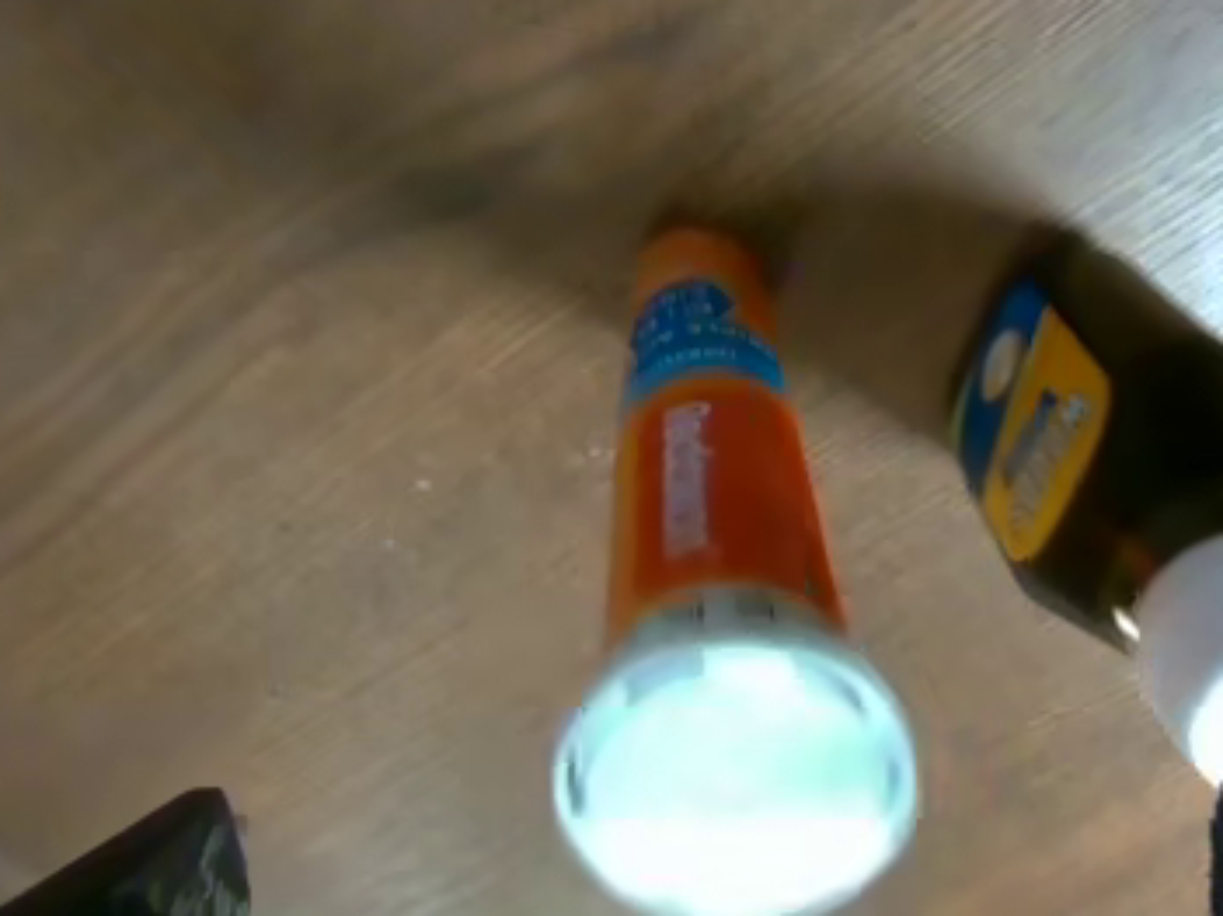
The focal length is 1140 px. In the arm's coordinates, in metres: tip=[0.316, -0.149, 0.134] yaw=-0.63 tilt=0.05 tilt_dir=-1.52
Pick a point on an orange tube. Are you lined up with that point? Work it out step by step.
Orange tube: at (702, 496)
Spot straight below the gripper: (679, 777)
Gap right in the picture ≈ 0.003 m
Gap up in the picture ≈ 0.012 m
Picture right, in the arm's axes = (cos(yaw), sin(yaw)) = (cos(-0.63), sin(-0.63)) = (0.808, -0.589)
Picture up, in the arm's axes = (-sin(yaw), cos(yaw)) = (0.589, 0.808)
Move = gap right · picture right + gap up · picture up = 0.003 · (0.808, -0.589) + 0.012 · (0.589, 0.808) = (0.009, 0.008) m
Goal = tip + move = (0.316, -0.149) + (0.009, 0.008) = (0.325, -0.141) m
Length of the move = √(0.009² + 0.008²) = 0.012 m
Lined up (within 0.02 m)? 0.012 < 0.02, so yes
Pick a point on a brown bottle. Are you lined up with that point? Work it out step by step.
Brown bottle: at (1130, 478)
Spot straight below the gripper: (679, 777)
Gap right in the picture ≈ 0.065 m
Gap up in the picture ≈ -0.002 m
Picture right, in the arm's axes = (cos(yaw), sin(yaw)) = (cos(-0.63), sin(-0.63)) = (0.808, -0.589)
Picture up, in the arm's axes = (-sin(yaw), cos(yaw)) = (0.589, 0.808)
Move = gap right · picture right + gap up · picture up = 0.065 · (0.808, -0.589) + (-0.002) · (0.589, 0.808) = (0.051, -0.040) m
Goal = tip + move = (0.316, -0.149) + (0.051, -0.040) = (0.367, -0.189) m
Length of the move = √(0.051² + (-0.040)²) = 0.065 m
Lined up (within 0.02 m)? 0.065 ≥ 0.02, so no
